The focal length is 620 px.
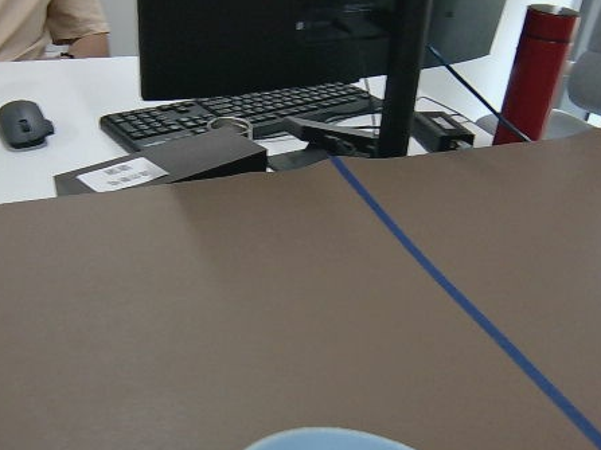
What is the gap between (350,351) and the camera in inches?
16.17

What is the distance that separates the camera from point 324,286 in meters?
0.467

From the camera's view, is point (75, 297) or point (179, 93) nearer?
point (75, 297)

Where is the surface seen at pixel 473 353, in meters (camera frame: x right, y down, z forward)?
(0.118, 0.088, 0.423)

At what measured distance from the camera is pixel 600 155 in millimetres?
735

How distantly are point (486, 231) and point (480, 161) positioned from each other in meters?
0.151

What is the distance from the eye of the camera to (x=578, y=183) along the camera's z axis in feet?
2.189

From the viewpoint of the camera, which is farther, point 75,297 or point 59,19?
point 59,19

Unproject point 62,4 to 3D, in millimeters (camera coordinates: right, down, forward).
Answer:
(-446, -413, 1161)

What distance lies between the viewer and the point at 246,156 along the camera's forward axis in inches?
26.34

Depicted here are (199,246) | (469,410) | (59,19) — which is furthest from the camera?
(59,19)

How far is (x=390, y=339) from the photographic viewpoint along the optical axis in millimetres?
425

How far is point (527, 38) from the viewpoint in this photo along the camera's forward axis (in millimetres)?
777

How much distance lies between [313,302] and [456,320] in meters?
0.104

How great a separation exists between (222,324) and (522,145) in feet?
1.559

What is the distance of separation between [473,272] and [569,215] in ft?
0.528

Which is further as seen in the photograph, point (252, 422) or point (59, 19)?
point (59, 19)

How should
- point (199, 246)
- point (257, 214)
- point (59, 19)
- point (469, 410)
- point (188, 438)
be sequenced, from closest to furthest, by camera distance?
point (188, 438) < point (469, 410) < point (199, 246) < point (257, 214) < point (59, 19)

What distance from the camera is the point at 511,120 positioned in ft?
2.699

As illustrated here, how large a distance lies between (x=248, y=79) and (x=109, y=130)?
283mm

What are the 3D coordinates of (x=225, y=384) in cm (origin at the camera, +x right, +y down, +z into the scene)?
(-4.6, 9.8, 37.5)

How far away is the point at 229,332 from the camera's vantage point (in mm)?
415

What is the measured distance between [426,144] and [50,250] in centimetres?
49.1
